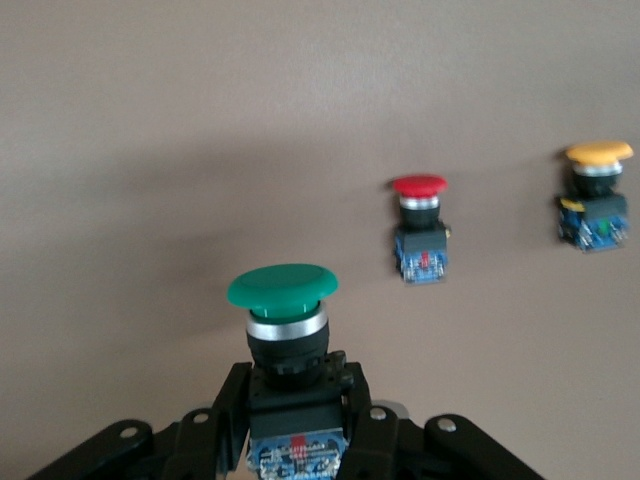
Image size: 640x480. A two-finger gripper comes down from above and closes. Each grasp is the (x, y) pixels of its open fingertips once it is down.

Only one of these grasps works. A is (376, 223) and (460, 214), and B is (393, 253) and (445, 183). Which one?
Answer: A

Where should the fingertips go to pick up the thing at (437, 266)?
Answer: [[380, 229], [455, 221]]

